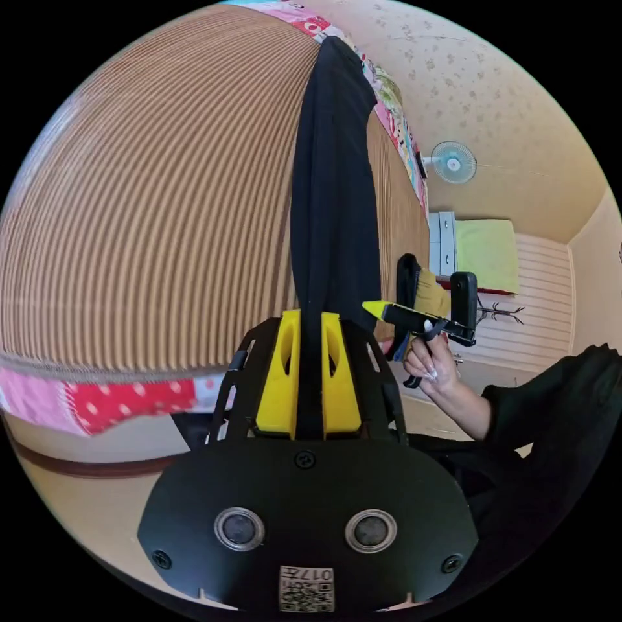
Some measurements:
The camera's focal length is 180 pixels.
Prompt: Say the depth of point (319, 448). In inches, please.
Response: 1.9

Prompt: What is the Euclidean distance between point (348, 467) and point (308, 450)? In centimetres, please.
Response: 1.4

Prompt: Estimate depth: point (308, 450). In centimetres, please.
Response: 4.8

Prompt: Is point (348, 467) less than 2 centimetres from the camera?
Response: No.

